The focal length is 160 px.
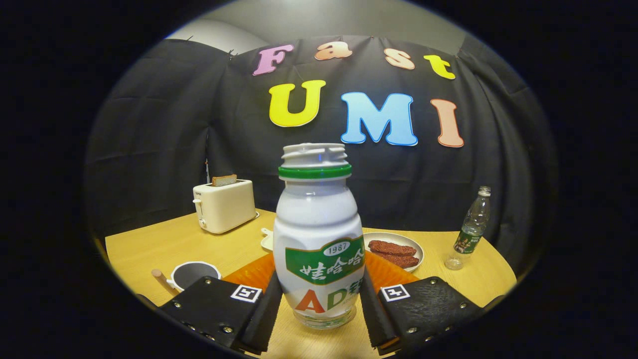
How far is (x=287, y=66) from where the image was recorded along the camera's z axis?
0.73 m

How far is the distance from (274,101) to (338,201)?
0.94 metres

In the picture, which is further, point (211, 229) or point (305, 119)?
point (305, 119)

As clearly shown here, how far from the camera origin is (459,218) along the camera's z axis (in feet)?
1.95

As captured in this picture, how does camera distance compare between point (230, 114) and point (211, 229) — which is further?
point (230, 114)

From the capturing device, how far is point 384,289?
6.8 cm

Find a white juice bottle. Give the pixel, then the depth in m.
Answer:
(319, 234), 0.078 m

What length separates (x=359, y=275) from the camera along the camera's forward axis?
0.300 feet

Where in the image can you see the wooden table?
(149, 244)

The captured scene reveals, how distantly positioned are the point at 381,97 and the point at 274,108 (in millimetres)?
568

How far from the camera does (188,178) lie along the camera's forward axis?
828 mm

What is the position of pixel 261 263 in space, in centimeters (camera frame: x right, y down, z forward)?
(-4.7, 6.9, 10.8)

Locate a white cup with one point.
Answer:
[194, 274]

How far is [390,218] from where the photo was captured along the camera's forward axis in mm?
704

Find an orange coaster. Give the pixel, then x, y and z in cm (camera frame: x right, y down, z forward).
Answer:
[249, 274], at (-5.1, 7.0, 8.9)

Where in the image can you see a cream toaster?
[225, 205]

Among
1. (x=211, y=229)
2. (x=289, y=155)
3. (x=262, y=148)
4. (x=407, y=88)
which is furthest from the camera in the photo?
(x=262, y=148)

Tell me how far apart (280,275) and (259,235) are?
44.1cm

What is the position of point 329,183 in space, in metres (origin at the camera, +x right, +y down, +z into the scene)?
(0.003, -0.001, 0.082)

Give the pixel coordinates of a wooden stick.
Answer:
(161, 280)

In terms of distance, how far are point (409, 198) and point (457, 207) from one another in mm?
285

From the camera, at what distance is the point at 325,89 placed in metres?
0.70

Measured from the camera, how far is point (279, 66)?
744 millimetres
